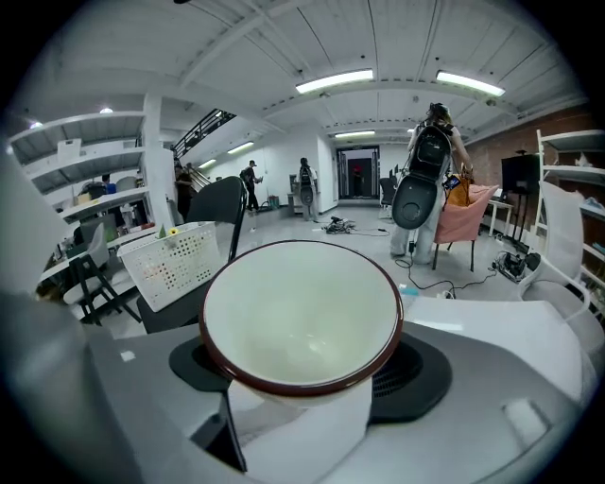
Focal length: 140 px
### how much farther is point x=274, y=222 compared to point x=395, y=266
8.1 feet.

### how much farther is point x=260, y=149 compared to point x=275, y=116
4.2 feet.

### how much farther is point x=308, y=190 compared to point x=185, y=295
9.0 feet.

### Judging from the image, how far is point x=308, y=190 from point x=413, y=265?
8.6 feet.

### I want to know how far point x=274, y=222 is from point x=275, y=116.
9.4 feet.

